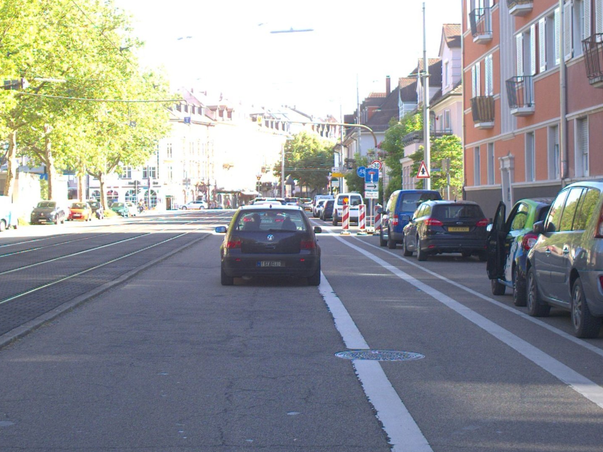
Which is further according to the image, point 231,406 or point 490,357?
point 490,357

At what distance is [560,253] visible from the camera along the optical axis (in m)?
17.2

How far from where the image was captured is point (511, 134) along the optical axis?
165ft

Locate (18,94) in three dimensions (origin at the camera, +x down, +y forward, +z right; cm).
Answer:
(-668, 7363, -1451)

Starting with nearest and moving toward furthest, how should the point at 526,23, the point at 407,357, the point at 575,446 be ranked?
the point at 575,446 < the point at 407,357 < the point at 526,23

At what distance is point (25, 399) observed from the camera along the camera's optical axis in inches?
423

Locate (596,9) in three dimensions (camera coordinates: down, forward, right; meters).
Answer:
(-5.56, 37.43, 7.65)

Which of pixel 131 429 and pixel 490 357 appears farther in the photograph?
pixel 490 357

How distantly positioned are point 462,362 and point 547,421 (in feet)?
11.3

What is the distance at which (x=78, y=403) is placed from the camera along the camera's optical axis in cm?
1057

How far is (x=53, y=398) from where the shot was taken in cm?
1082

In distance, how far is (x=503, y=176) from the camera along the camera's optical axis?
5303 cm

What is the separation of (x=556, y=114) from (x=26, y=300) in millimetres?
26021

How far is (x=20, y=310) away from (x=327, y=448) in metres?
9.59

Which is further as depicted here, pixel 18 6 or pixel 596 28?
pixel 18 6

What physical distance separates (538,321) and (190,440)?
31.7ft

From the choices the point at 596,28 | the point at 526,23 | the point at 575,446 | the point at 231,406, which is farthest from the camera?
the point at 526,23

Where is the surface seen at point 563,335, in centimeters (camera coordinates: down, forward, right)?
(122, 1616, 292)

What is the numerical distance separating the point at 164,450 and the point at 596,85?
29456 mm

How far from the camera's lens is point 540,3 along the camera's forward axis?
142ft

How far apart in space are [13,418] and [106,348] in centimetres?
448

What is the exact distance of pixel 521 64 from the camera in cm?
4783

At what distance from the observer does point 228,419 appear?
9851 millimetres
